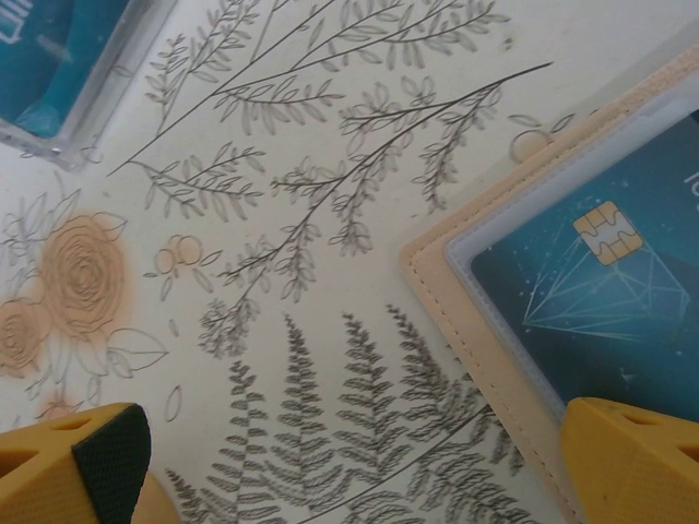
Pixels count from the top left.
If we moved the blue credit card at <55, 40> instead of the camera, which way sideways would it need to go to be horizontally centred in the photo? Answer: Right.
Horizontally in the image, which side of the gripper is the teal credit card at <593, 283> on? Answer: Right.
Looking at this image, is the tan card holder at <513, 397> placed to the right or the left of the blue credit card at <55, 40>? Answer: Right.
To get the tan card holder at <513, 397> onto the teal credit card at <593, 283>, is the required image direction down or up? Answer: Up.
Does the gripper undershoot the blue credit card at <55, 40> with its fingertips when it advances 4 centimetres in its pointing direction? Answer: Yes.
